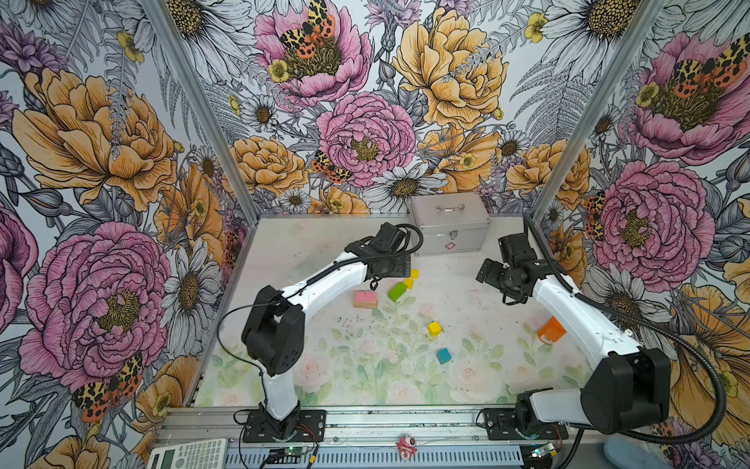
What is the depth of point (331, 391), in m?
0.814
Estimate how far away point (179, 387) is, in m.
0.824
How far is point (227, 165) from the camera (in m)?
1.054
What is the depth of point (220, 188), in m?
1.032
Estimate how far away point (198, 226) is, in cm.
90.9
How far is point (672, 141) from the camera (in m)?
0.691
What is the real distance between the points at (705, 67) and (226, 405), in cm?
136.6
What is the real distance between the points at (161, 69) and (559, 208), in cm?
132.8
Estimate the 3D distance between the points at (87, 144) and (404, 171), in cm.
84.7
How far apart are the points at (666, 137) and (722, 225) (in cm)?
24.4
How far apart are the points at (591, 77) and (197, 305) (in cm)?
135.4
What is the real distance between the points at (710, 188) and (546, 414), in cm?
57.6
